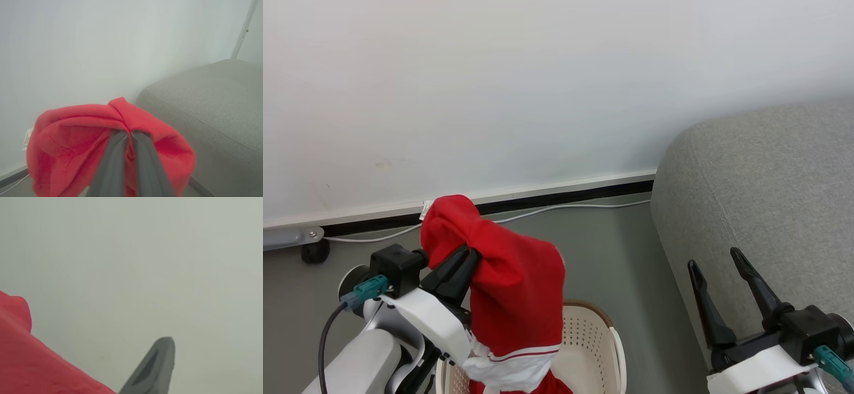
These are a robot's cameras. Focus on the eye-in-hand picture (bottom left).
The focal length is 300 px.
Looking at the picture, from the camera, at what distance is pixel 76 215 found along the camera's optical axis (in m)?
0.702

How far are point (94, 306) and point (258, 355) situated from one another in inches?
16.22

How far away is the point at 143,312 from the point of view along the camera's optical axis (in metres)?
0.725

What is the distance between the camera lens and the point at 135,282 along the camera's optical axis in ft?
2.304

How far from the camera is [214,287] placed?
621 millimetres

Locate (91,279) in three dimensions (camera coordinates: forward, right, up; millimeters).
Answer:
(749, -87, 38)

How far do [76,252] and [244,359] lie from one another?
0.460 m

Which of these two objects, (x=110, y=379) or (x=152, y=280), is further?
(x=110, y=379)

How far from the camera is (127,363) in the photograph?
80.9cm

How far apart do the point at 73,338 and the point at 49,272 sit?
0.180m

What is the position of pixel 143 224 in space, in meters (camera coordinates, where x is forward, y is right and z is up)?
(0.640, 0.026, 0.148)

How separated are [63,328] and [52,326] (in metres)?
0.030

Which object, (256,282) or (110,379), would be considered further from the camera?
(110,379)

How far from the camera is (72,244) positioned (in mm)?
735

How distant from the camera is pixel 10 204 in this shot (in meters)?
0.764

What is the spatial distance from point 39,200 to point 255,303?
52.0 cm

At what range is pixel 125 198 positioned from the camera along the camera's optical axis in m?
0.636

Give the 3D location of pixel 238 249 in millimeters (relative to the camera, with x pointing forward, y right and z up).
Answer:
(565, 210, 94)

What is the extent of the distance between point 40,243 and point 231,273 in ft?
1.458

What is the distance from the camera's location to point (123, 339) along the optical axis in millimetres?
783
